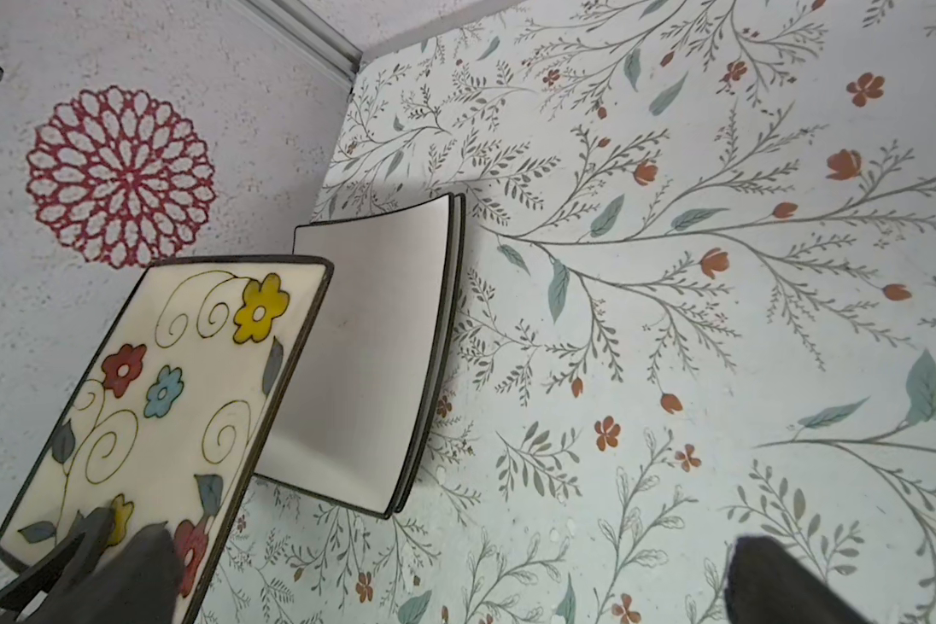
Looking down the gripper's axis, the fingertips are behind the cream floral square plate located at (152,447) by 21.7 cm.
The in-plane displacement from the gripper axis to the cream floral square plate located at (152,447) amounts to 19.4 cm to the left and 19.0 cm down.
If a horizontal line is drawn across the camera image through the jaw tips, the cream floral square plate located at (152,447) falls above it.
